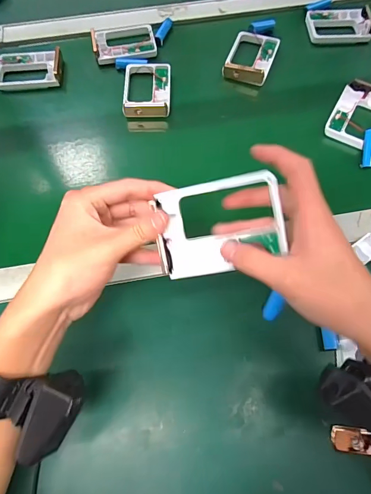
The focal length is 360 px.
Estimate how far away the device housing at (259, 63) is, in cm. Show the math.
Endpoints: (260, 34), (240, 82)
True size ≈ 8.1 cm
Size in pixels = √((260 - 240)² + (82 - 34)²) = 52 px
Depth = focal length · true size / size in pixels = 360 · 8.1 / 52 = 56.1 cm
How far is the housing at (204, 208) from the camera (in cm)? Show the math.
Endpoints: (156, 240), (283, 214)
True size ≈ 10.0 cm
Size in pixels = √((283 - 156)² + (240 - 214)²) = 130 px
Depth = focal length · true size / size in pixels = 360 · 10.0 / 130 = 27.7 cm
